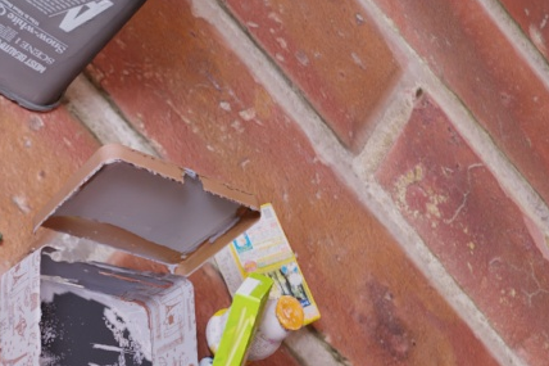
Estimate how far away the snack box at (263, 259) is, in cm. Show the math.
Edges: (262, 205), (317, 321)
True span ~ 13.9 cm
Span in pixels = sqrt((317 - 262)**2 + (321 - 205)**2) = 128 px
Focal length ~ 1180 px
Depth = focal length * true span / span in pixels = 1180 * 13.9 / 128 = 128.1 cm
